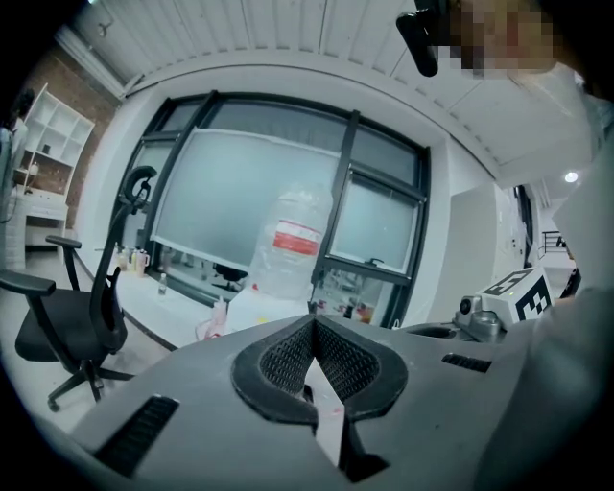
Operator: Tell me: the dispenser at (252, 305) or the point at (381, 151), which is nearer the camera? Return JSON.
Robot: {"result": "dispenser at (252, 305)"}
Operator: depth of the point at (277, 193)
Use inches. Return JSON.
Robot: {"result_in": 20}
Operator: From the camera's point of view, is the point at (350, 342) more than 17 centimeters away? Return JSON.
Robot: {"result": false}
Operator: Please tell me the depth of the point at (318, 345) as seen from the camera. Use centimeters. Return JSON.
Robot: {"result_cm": 10}
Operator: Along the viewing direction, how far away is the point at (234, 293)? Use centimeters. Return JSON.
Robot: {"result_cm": 119}
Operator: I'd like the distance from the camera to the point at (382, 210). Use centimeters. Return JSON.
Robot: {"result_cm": 119}
